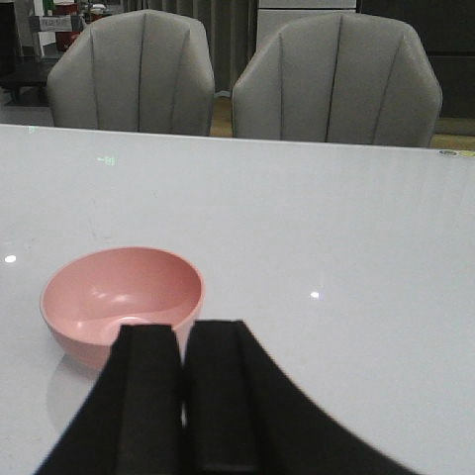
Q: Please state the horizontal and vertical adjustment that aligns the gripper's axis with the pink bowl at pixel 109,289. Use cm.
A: 6.3 cm to the left, 14.5 cm down
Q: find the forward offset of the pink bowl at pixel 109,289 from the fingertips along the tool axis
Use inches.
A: 12.1 in
